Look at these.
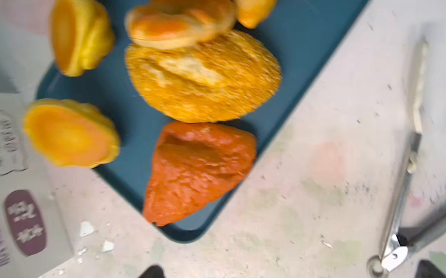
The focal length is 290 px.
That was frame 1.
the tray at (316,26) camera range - 31 centimeters
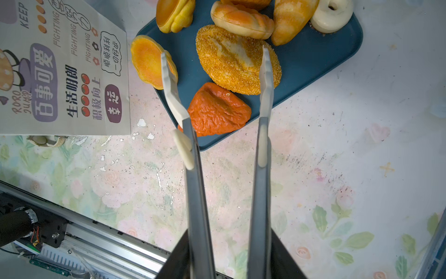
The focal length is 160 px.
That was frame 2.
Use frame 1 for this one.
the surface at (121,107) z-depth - 40 centimeters
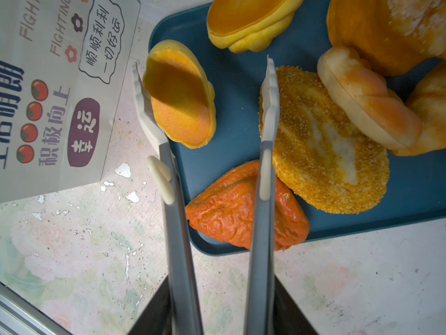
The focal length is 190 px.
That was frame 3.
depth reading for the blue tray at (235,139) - 23 centimeters
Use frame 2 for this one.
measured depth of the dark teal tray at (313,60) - 30 centimeters
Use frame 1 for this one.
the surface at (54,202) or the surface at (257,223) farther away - the surface at (54,202)
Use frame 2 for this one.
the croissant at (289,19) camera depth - 26 centimeters
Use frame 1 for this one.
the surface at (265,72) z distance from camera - 30 centimeters
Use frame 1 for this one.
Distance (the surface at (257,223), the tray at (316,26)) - 22 centimeters
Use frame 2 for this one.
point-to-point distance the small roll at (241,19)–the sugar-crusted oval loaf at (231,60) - 5 centimeters
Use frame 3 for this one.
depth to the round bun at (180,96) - 17 centimeters
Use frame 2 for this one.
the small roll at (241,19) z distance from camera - 22 centimeters
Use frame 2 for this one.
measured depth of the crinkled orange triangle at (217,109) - 28 centimeters
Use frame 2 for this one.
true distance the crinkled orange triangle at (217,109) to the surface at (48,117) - 24 centimeters
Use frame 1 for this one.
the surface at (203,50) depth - 29 centimeters
